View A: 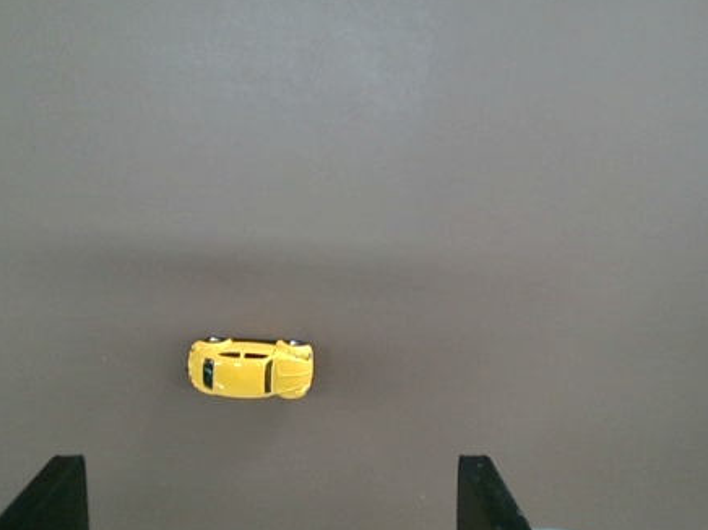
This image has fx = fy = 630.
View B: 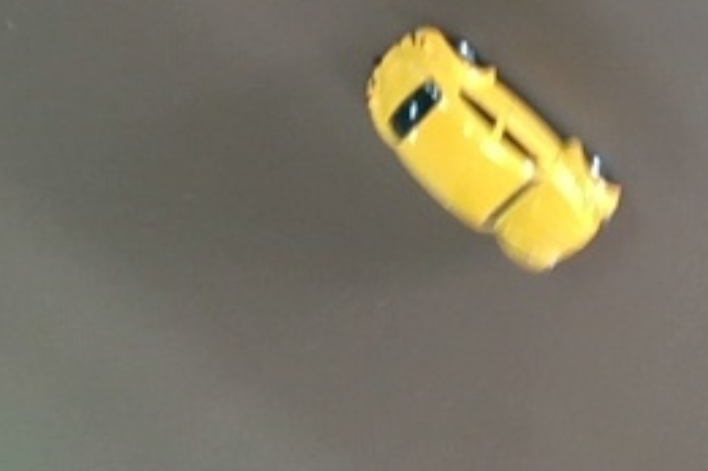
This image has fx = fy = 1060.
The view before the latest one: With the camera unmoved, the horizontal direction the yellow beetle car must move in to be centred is right.
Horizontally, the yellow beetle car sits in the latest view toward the right.
